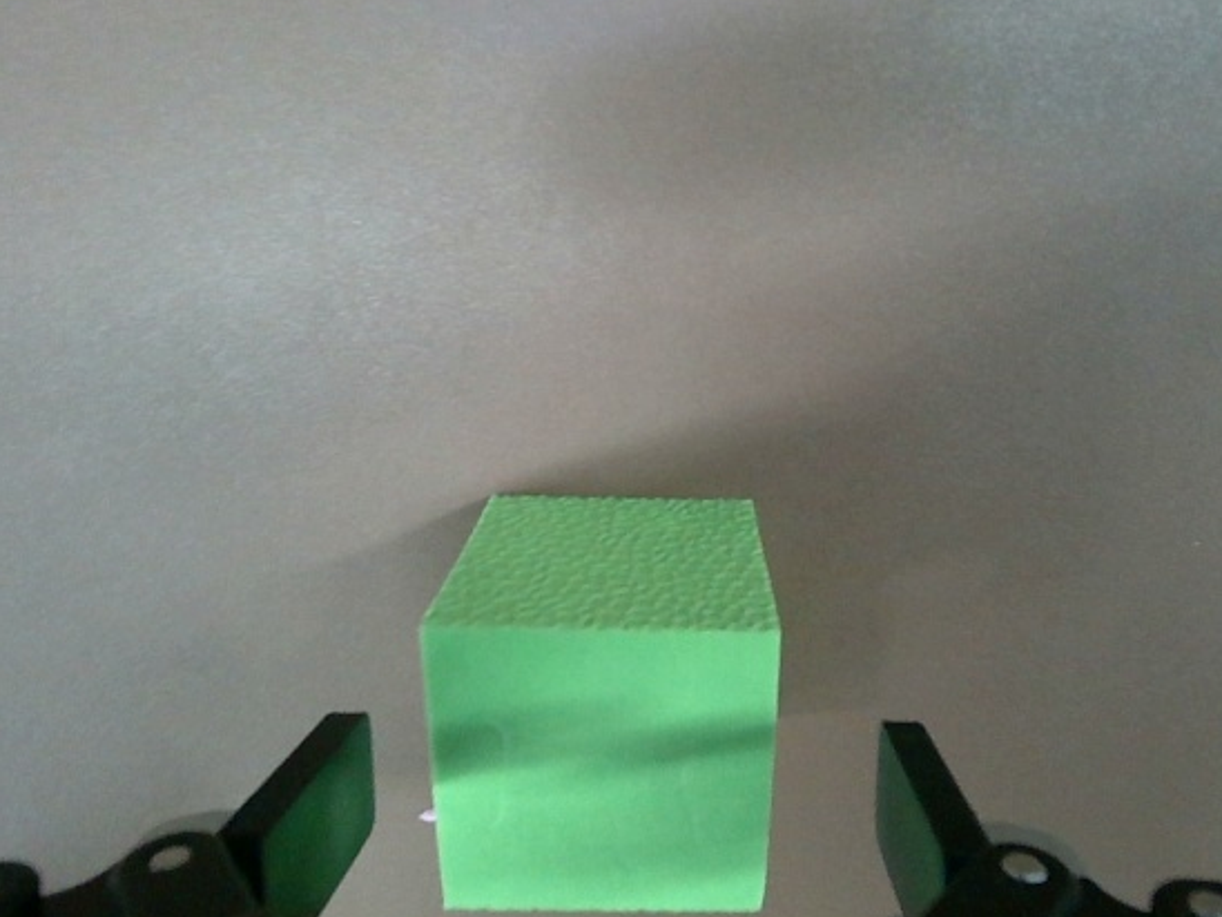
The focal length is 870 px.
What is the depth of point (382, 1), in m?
0.170
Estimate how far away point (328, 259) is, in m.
0.184
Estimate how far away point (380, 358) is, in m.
0.190
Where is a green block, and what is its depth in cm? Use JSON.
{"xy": [600, 639], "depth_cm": 14.4}
